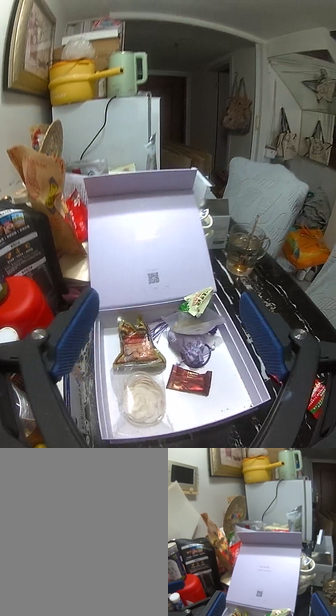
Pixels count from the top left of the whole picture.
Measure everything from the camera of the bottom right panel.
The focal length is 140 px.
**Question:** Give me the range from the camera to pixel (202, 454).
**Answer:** 70.8 centimeters

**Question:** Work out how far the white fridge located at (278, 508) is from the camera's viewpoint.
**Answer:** 102.9 centimeters

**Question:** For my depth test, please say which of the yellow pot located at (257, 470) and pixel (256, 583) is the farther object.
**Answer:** the yellow pot located at (257, 470)

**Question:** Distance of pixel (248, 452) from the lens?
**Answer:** 94.2 centimeters

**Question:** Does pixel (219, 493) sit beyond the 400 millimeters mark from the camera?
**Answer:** yes

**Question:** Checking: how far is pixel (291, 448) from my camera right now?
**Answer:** 142.5 centimeters

